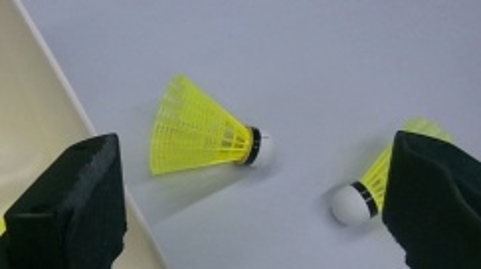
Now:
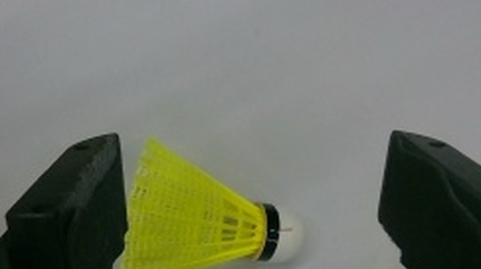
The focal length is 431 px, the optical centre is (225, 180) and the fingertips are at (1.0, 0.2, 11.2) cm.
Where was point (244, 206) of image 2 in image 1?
[238, 127]
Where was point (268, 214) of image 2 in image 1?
[253, 133]
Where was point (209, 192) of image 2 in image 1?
[215, 114]
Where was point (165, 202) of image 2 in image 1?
[184, 118]
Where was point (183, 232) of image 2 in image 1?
[195, 140]
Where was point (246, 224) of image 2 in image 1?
[238, 138]
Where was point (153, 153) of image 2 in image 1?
[177, 83]
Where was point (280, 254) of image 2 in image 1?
[260, 159]
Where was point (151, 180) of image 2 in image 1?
[175, 103]
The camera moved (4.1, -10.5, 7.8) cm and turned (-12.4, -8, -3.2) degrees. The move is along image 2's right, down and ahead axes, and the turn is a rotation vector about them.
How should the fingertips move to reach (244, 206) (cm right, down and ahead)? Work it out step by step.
In image 1: (238, 127)
Lens distortion: small
With the camera's turn undone = (238, 127) rotated by (12.4, 8, 3.2) degrees = (307, 29)
Parallax in y = 29 - 206 = -177 px
Pixels from centre = 29 - 180 = -151 px
Depth = (focal length * move down - pixels from centre * move ahead) / parallax = (431 * (-10.5) - (-151) * 7.8) / (-177) = (-4525.5 - (-1177.8)) / (-177) = -3347.7 / (-177) = 18.9 cm
Right of the camera = (x - centre x) * depth / focal length = (244 - 225) * 18.9 / 431 = 0.8 cm
Down from the camera = (y - centre y) * depth / focal length = (206 - 180) * 18.9 / 431 = 1.1 cm
From the fingertips = (right, down, depth) - fingertips = (0.8, 1.1, 18.9) - (1.0, 0.2, 11.2) = (-0.2, 0.9, 7.7) cm
Is that point where the fingertips would close? no
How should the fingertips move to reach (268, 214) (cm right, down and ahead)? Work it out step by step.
In image 1: (253, 133)
Lens distortion: small
With the camera's turn undone = (253, 133) rotated by (12.4, 8, 3.2) degrees = (323, 36)
Parallax in y = 36 - 214 = -178 px
Pixels from centre = 36 - 180 = -144 px
Depth = (focal length * move down - pixels from centre * move ahead) / parallax = (431 * (-10.5) - (-144) * 7.8) / (-178) = (-4525.5 - (-1123.2)) / (-178) = -3402.3 / (-178) = 19.1 cm
Right of the camera = (x - centre x) * depth / focal length = (268 - 225) * 19.1 / 431 = 1.9 cm
Down from the camera = (y - centre y) * depth / focal length = (214 - 180) * 19.1 / 431 = 1.5 cm
From the fingertips = (right, down, depth) - fingertips = (1.9, 1.5, 19.1) - (1.0, 0.2, 11.2) = (0.9, 1.3, 7.9) cm
Is that point where the fingertips would close? no
